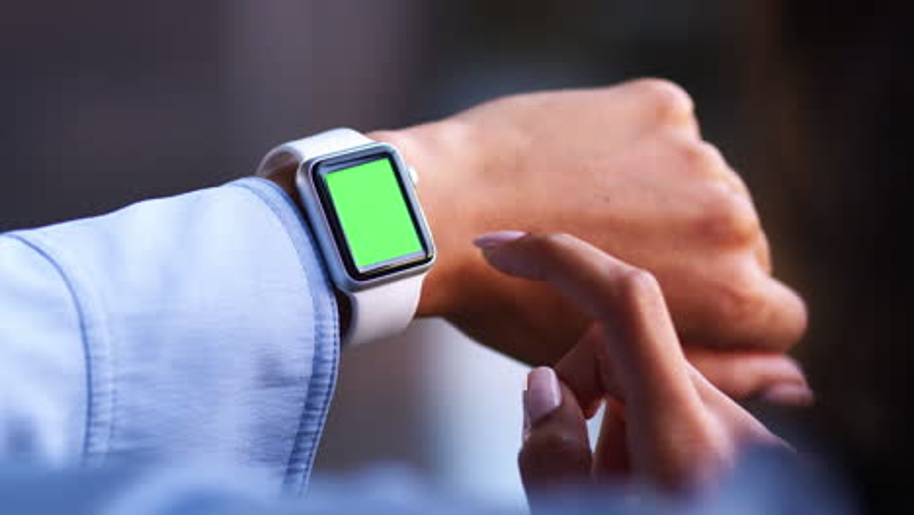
Which thing is bigger actually, the green screen watch display at (372, 213) or the white watch strap at (368, 301)?
[1] the green screen watch display
[2] the white watch strap
[2]
I'm about to grab the smartwatch at (362, 225). How wide is it?
[1] 13.4 cm
[2] 1.5 cm
[3] 6.4 cm
[4] 3.1 cm
[4]
how wide the green screen watch display at (372, 213) is?
[1] 1.2 cm
[2] 2.4 cm
[2]
i need the depth for the smartwatch at (362, 225)
[1] 71.9 cm
[2] 41.4 cm
[3] 23.9 cm
[2]
